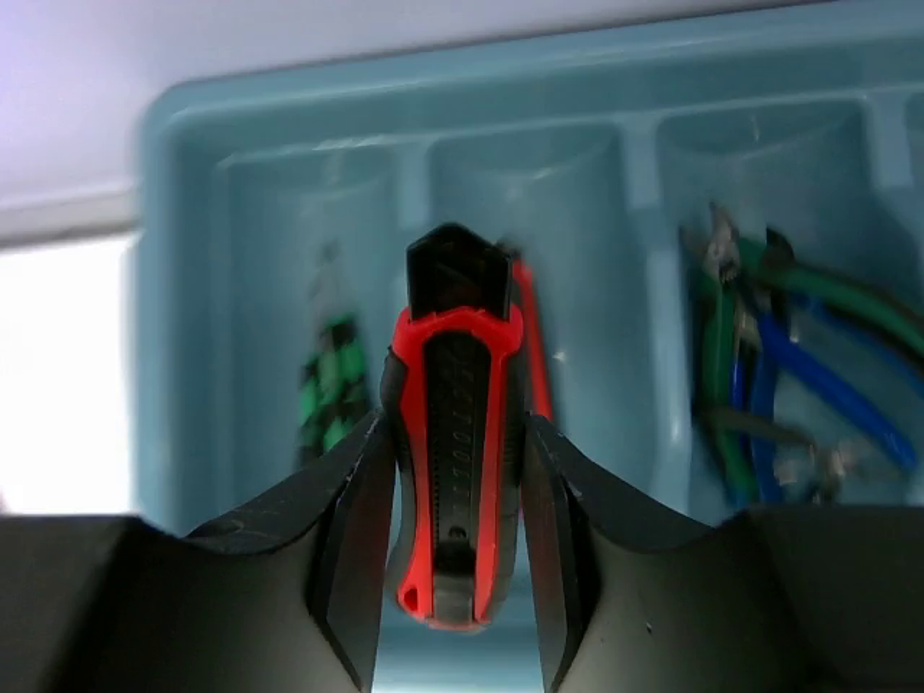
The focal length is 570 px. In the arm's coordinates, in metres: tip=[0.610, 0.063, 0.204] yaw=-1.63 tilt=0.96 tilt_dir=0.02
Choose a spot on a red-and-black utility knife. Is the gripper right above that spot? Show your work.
Red-and-black utility knife: at (456, 477)
Where the gripper would land: (457, 423)
Offset right in the image ≈ 0.002 m
Offset up in the image ≈ -0.012 m
Image right, in the arm's axes = (cos(yaw), sin(yaw)) = (cos(-1.63), sin(-1.63)) = (-0.059, -0.998)
Image up, in the arm's axes = (-sin(yaw), cos(yaw)) = (0.998, -0.059)
Move = offset right × image right + offset up × image up = 0.002 × (-0.059, -0.998) + (-0.012) × (0.998, -0.059) = (-0.012, -0.001) m
Goal = tip + move = (0.610, 0.063) + (-0.012, -0.001) = (0.598, 0.062) m
Distance to move = √((-0.012)² + (-0.001)²) = 0.012 m
Lined up (within 0.02 m)? 0.012 < 0.02, so yes
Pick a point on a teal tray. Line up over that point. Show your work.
Teal tray: at (181, 303)
Where the gripper would land: (457, 423)
Offset right in the image ≈ -0.155 m
Offset up in the image ≈ 0.056 m
Image right, in the arm's axes = (cos(yaw), sin(yaw)) = (cos(-1.63), sin(-1.63)) = (-0.059, -0.998)
Image up, in the arm's axes = (-sin(yaw), cos(yaw)) = (0.998, -0.059)
Move = offset right × image right + offset up × image up = -0.155 × (-0.059, -0.998) + 0.056 × (0.998, -0.059) = (0.065, 0.151) m
Goal = tip + move = (0.610, 0.063) + (0.065, 0.151) = (0.675, 0.214) m
Distance to move = √(0.065² + 0.151²) = 0.164 m
Lined up to begin with (within 0.02 m)? 0.164 ≥ 0.02, so no
